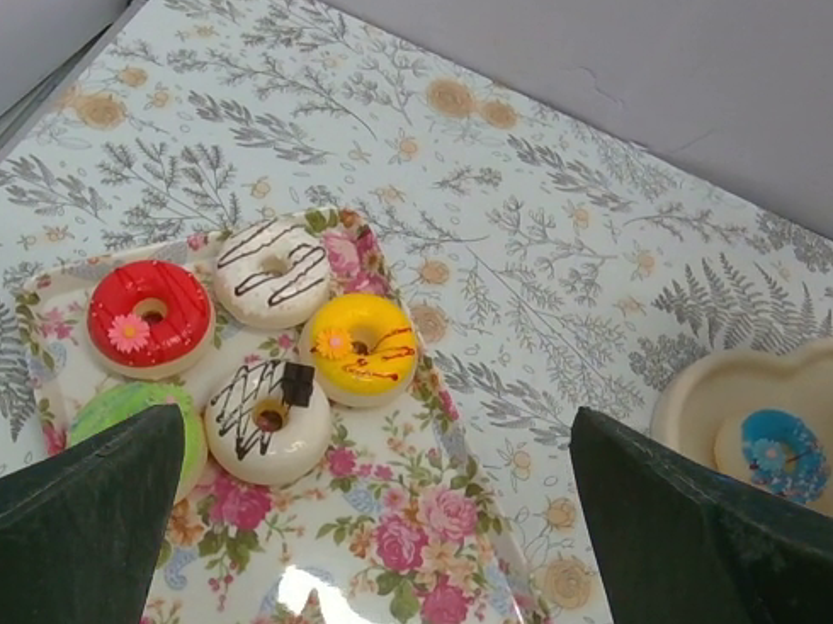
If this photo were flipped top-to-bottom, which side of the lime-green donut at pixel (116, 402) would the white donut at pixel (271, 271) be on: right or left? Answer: Right.
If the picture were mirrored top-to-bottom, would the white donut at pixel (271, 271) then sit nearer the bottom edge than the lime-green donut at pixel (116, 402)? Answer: Yes.
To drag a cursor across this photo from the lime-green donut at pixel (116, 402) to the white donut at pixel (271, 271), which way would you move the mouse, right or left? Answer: Right.
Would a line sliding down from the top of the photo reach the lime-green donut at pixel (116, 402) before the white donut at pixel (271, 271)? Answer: No.
